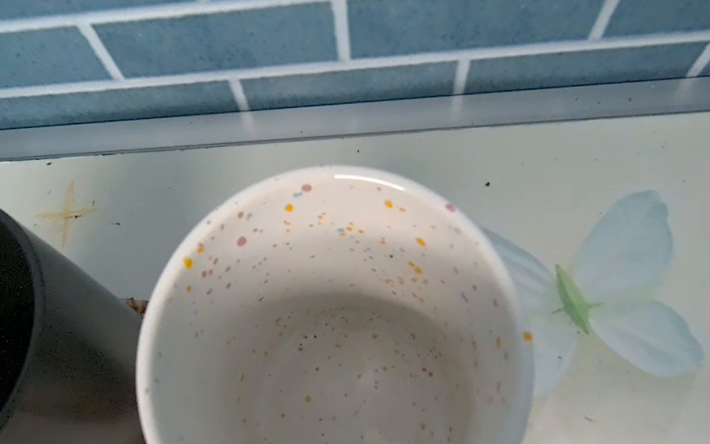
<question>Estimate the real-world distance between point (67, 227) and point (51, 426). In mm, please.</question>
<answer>157 millimeters</answer>
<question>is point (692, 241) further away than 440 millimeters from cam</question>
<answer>nope</answer>
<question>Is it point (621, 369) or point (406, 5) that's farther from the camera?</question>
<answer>point (406, 5)</answer>
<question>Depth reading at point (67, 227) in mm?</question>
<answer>255 millimeters</answer>
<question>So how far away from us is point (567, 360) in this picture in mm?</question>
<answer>211 millimeters</answer>
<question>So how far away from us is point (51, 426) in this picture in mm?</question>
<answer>122 millimeters</answer>
